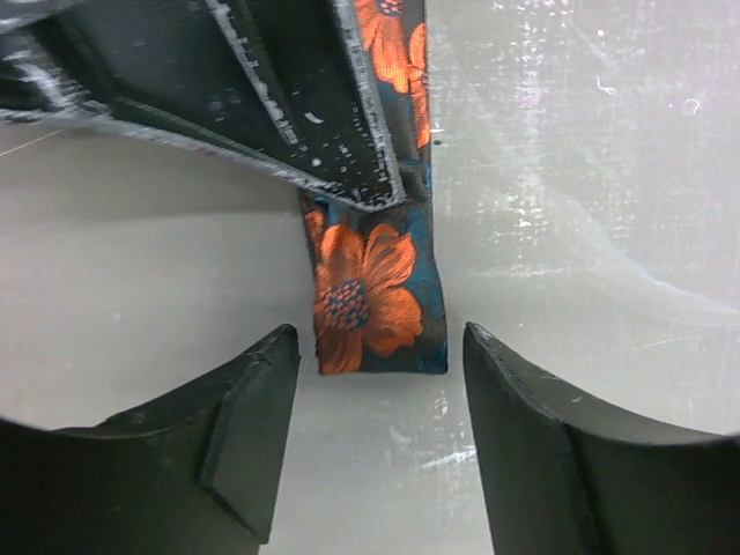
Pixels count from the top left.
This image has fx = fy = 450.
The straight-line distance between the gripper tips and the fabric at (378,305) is 2.2 centimeters.
